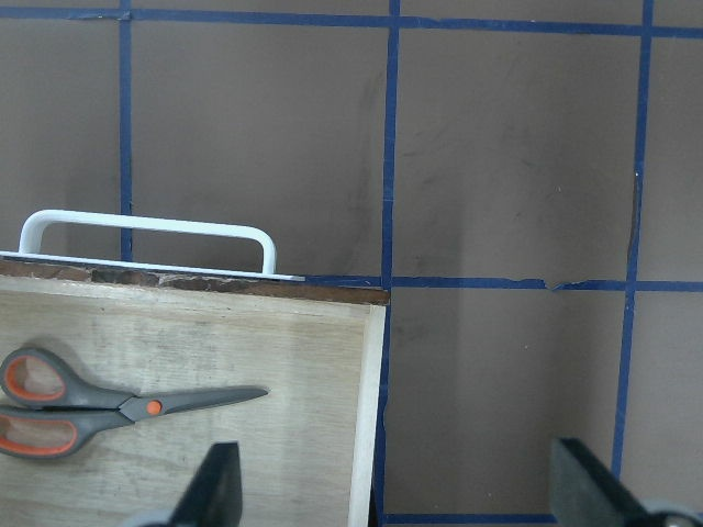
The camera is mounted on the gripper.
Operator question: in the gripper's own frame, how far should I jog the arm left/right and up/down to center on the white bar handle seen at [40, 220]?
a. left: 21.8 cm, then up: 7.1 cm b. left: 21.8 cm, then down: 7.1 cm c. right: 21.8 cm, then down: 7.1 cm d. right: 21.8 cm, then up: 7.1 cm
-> a.
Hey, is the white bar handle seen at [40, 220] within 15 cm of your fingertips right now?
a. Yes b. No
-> b.
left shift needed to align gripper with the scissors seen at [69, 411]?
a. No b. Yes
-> b.
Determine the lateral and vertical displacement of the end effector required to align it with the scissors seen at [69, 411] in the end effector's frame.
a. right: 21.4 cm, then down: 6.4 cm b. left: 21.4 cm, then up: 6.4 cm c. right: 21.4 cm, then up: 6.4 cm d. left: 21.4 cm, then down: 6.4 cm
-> d.
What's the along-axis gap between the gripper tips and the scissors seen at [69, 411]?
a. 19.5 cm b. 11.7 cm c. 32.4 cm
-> a.
